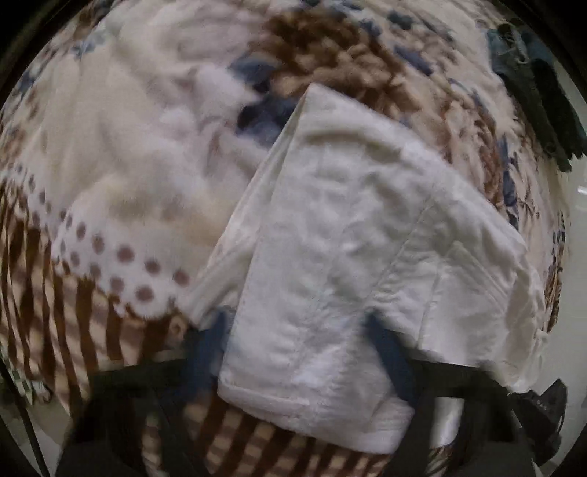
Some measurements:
In the actual world, the spot at (404,203) is how far from the spot at (316,153)?
A. 8 cm
B. 6 cm
C. 4 cm
Answer: B
The spot at (424,107) further away than the spot at (157,176)?
A. No
B. Yes
Answer: B
Is the gap between the camera and the spot at (404,203) smaller than 6 cm?
A. Yes
B. No
Answer: B
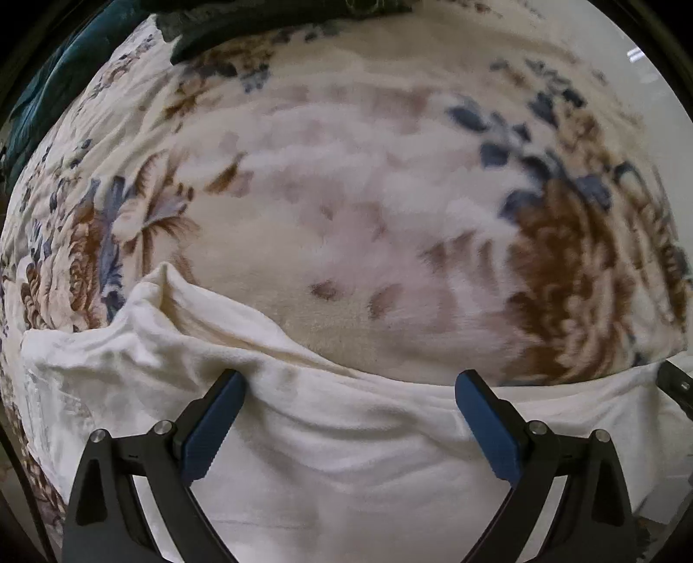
In the actual world, the white pants seen at (347,433) is how far from the ridge seen at (169,286)?
A. 6 cm
B. 11 cm
C. 4 cm
D. 19 cm
Answer: B
The floral blanket seen at (347,195) further away than the white pants seen at (347,433)?
A. Yes
B. No
Answer: A
Is the gap between the camera and the ridge seen at (169,286) smaller than 29 cm?
A. No
B. Yes
Answer: B
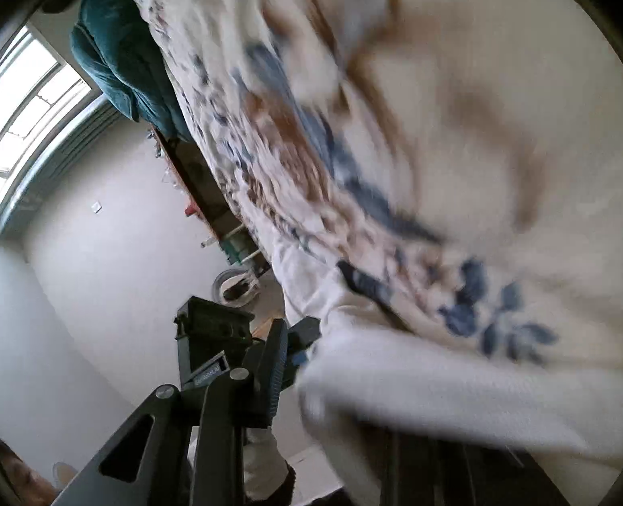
In the actual world, the spot at (138,413) is how far from the spot at (217,403)?
A. 7 cm
B. 14 cm
C. 2 cm
D. 3 cm
Answer: D
The spot at (189,326) further away than the spot at (138,413)?
A. No
B. Yes
Answer: B
Is the gap between the camera and the spot at (217,403) smaller than 12 cm?
A. Yes
B. No
Answer: A
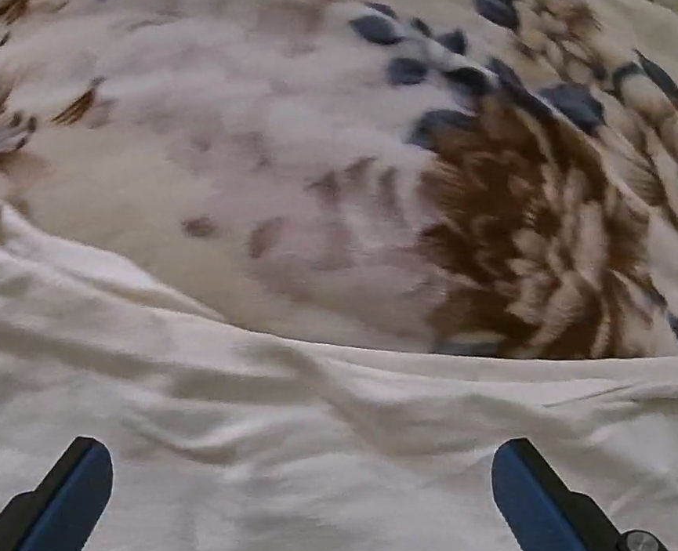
In the actual world, the floral blanket seen at (295,122) is how far from the spot at (574,516)?
A. 12 cm
B. 38 cm
C. 26 cm
D. 17 cm
Answer: D
The floral blanket seen at (295,122) further away than the white pants seen at (263,475)?
A. No
B. Yes
Answer: B
Is the gap between the camera and the spot at (435,41) smaller than 31 cm?
A. No
B. Yes
Answer: B
